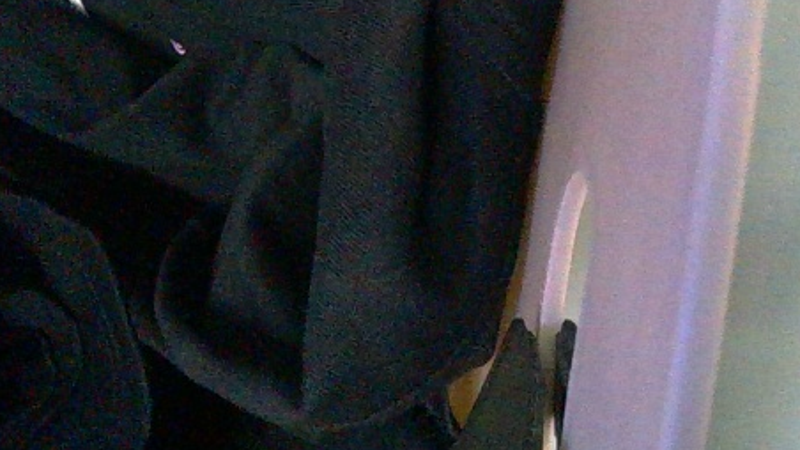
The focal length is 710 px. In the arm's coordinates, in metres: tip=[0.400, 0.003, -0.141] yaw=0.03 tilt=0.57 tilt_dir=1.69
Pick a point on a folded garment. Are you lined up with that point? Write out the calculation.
Folded garment: at (167, 103)
Going straight down, the gripper lands at: (518, 318)
Gap right in the picture ~ -0.105 m
Gap up in the picture ~ 0.049 m
Picture right, in the arm's axes = (cos(yaw), sin(yaw)) = (cos(0.03), sin(0.03)) = (1.000, 0.030)
Picture up, in the arm's axes = (-sin(yaw), cos(yaw)) = (-0.030, 1.000)
Move = gap right * picture right + gap up * picture up = -0.105 * (1.000, 0.030) + 0.049 * (-0.030, 1.000) = (-0.106, 0.046) m
Target = tip + move = (0.400, 0.003) + (-0.106, 0.046) = (0.294, 0.049) m
Length of the move = sqrt((-0.106)**2 + 0.046**2) = 0.116 m
Lined up (within 0.02 m)? 0.116 >= 0.02, so no
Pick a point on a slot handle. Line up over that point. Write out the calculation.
Slot handle: at (563, 247)
Going straight down, the gripper lands at: (518, 318)
Gap right in the picture ~ 0.006 m
Gap up in the picture ~ 0.013 m
Picture right, in the arm's axes = (cos(yaw), sin(yaw)) = (cos(0.03), sin(0.03)) = (1.000, 0.030)
Picture up, in the arm's axes = (-sin(yaw), cos(yaw)) = (-0.030, 1.000)
Move = gap right * picture right + gap up * picture up = 0.006 * (1.000, 0.030) + 0.013 * (-0.030, 1.000) = (0.006, 0.013) m
Target = tip + move = (0.400, 0.003) + (0.006, 0.013) = (0.406, 0.016) m
Length of the move = sqrt(0.006**2 + 0.013**2) = 0.014 m
Lined up to begin with (within 0.02 m)? 0.014 < 0.02, so yes
